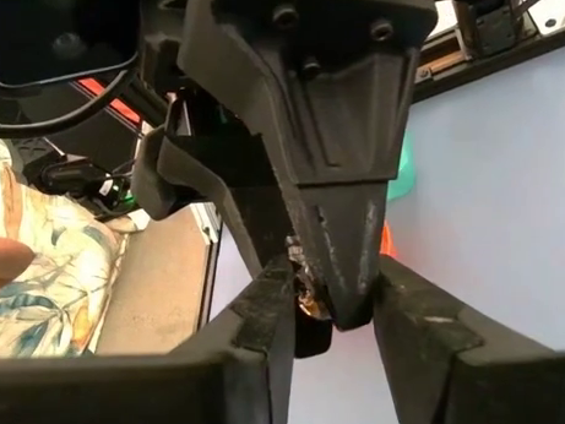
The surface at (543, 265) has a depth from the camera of 0.290 metres.
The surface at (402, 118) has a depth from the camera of 0.096 metres.
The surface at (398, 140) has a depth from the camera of 0.095 metres.
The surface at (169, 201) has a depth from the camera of 0.166 metres.
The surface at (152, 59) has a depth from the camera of 0.124 metres.
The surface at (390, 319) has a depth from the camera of 0.086 metres.
